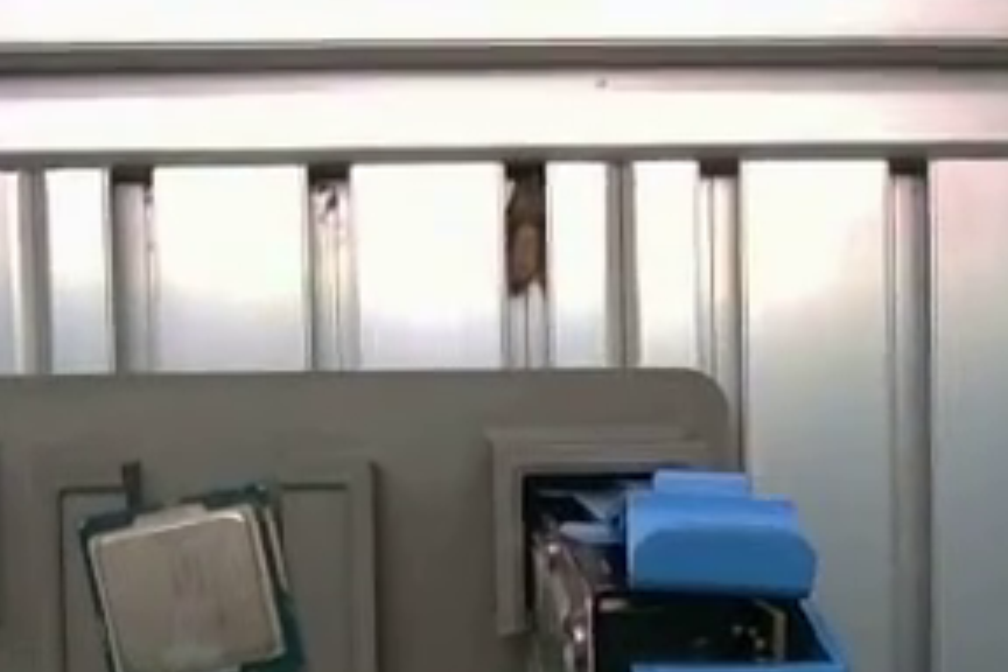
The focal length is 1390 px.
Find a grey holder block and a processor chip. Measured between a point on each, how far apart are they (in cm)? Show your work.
Grey holder block: pixel (327, 491), depth: about 26.8 cm
Processor chip: pixel (194, 596), depth: about 26.3 cm
Gap in the image plane: about 3.2 cm
Depth gap = 26.8 - 26.3 = 0.5 cm
Distance = sqrt(gap in the image plane^2 + depth gap^2) = sqrt(3.2^2 + 0.5^2) = 3.2 cm
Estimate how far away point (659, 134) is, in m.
0.284
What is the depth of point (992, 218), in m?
0.290
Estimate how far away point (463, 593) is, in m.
0.278
